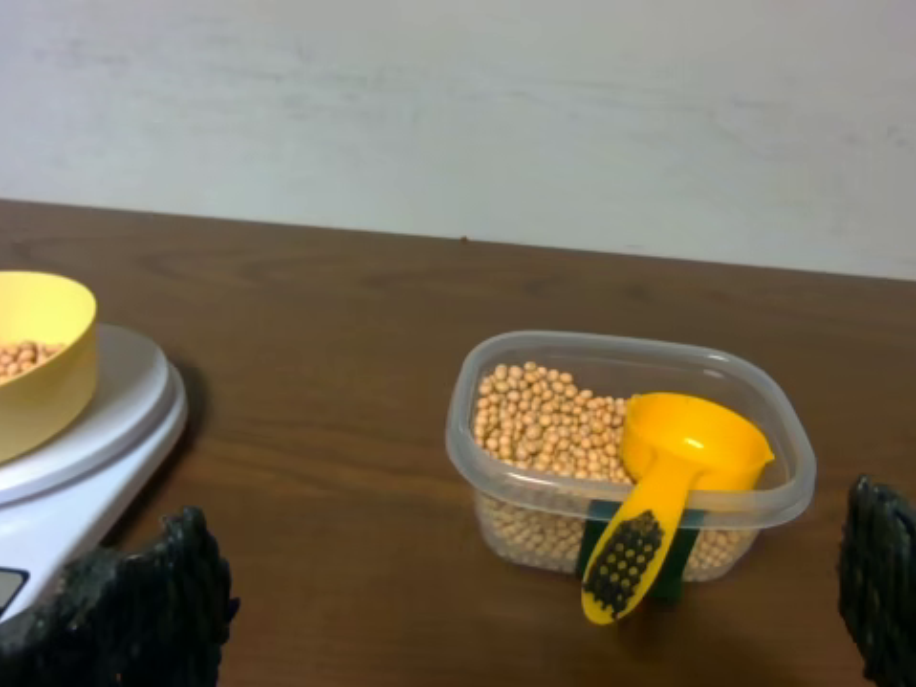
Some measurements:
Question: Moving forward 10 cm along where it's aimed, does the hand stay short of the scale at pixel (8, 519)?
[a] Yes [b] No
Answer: [a]

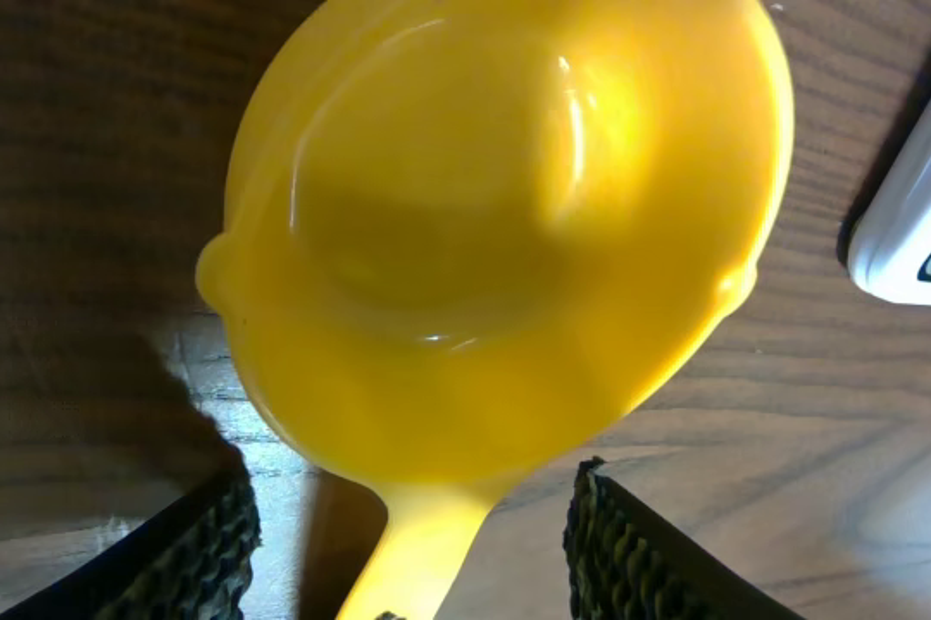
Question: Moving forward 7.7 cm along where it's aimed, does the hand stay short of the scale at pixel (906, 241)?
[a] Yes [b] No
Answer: [b]

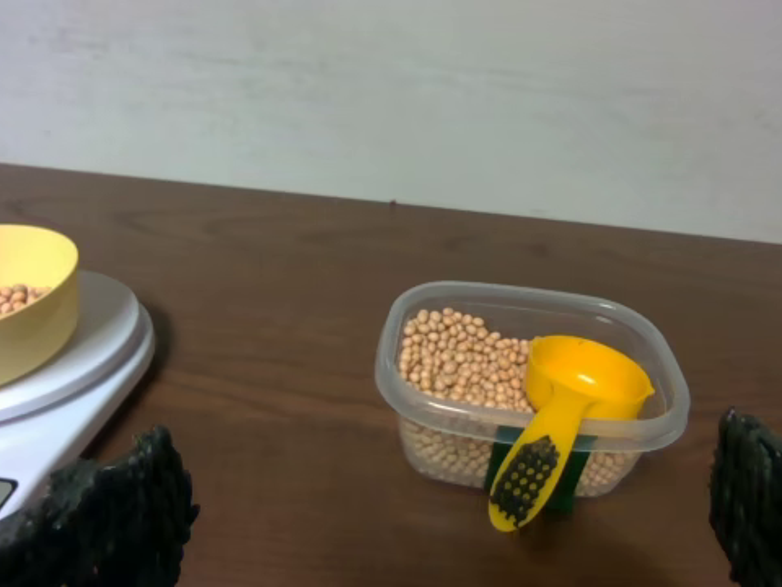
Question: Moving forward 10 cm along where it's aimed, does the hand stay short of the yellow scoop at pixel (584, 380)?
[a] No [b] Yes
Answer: [b]

